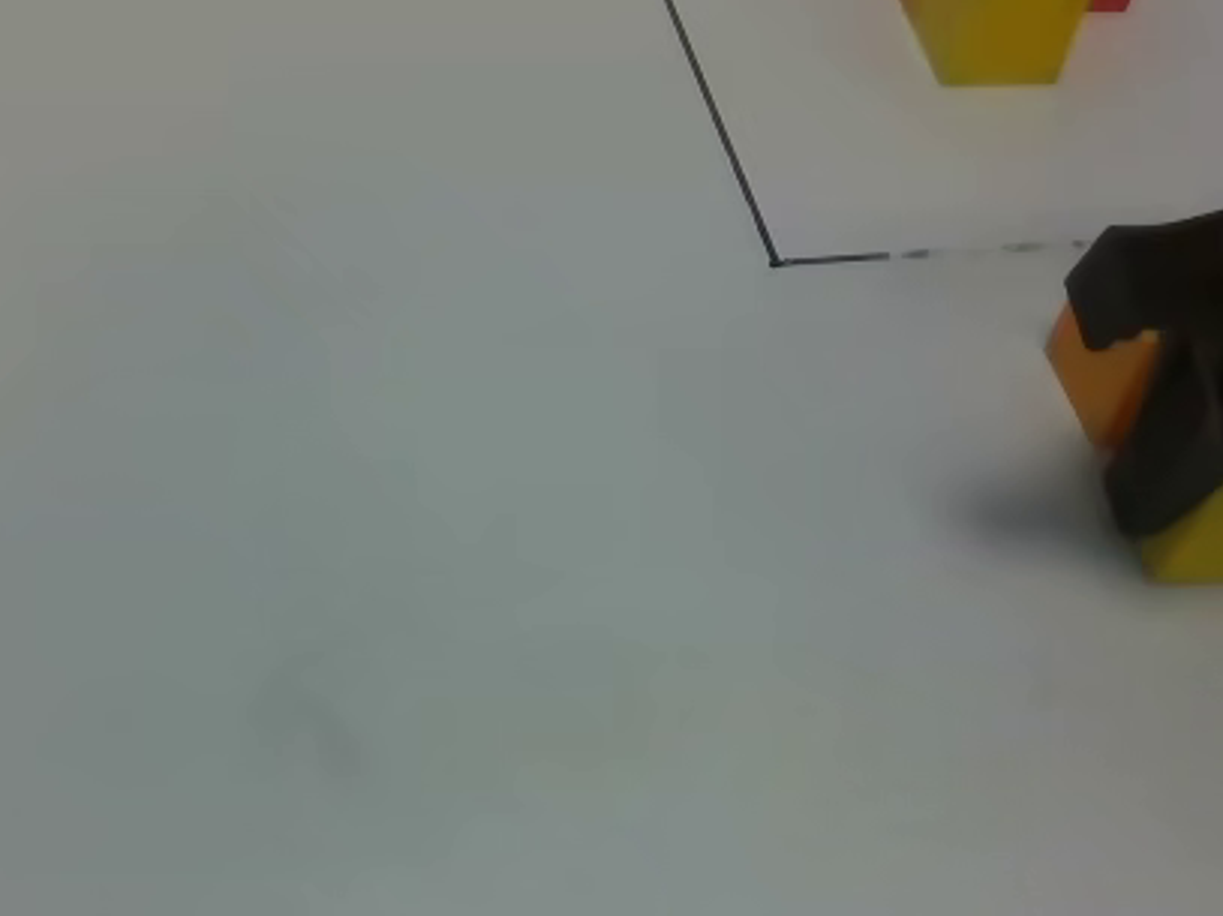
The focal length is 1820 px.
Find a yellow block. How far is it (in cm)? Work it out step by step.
Location: (993, 22)
Edge pixels: (914, 25), (1077, 25)
Apparent size = 1077 − 914 = 163 px
True size ≈ 5.1 cm
Depth = focal length × true size / apparent size = 1820 × 5.1 / 163 = 56.9 cm
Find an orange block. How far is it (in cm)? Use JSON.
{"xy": [1104, 382], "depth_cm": 49.7}
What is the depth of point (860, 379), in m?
0.515
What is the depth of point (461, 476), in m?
0.487
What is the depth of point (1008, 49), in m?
0.592
